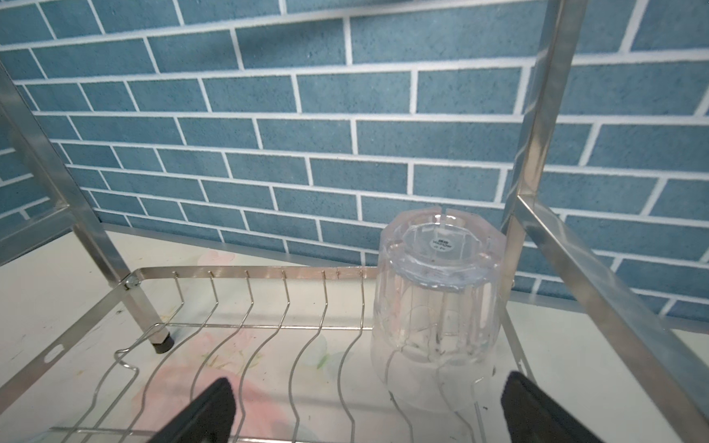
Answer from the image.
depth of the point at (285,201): 38.2cm
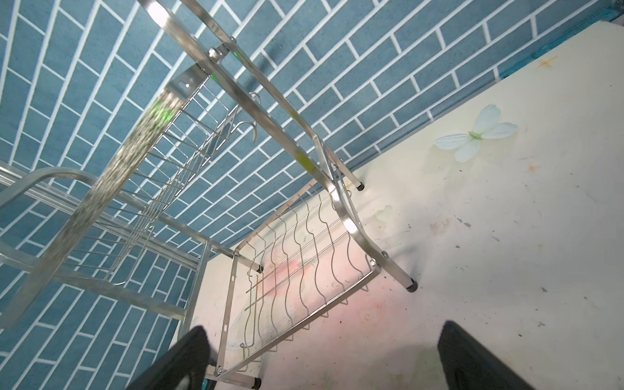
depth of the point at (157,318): 75.6cm
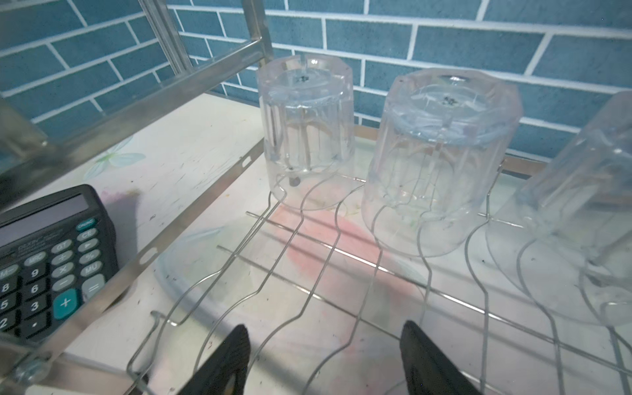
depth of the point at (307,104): 15.4cm
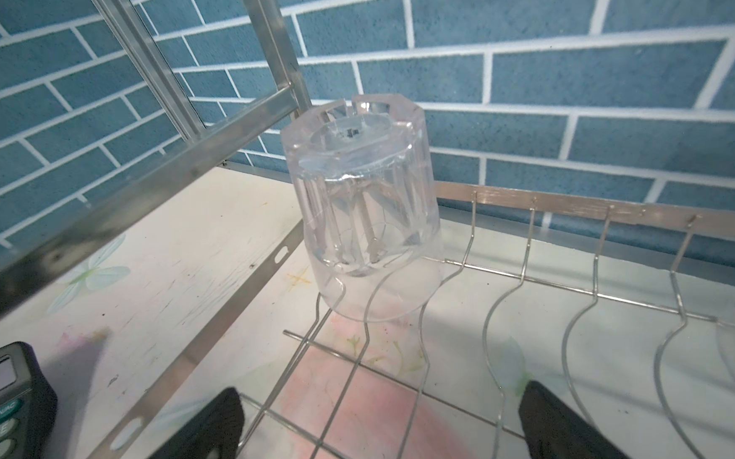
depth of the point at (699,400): 14.1cm
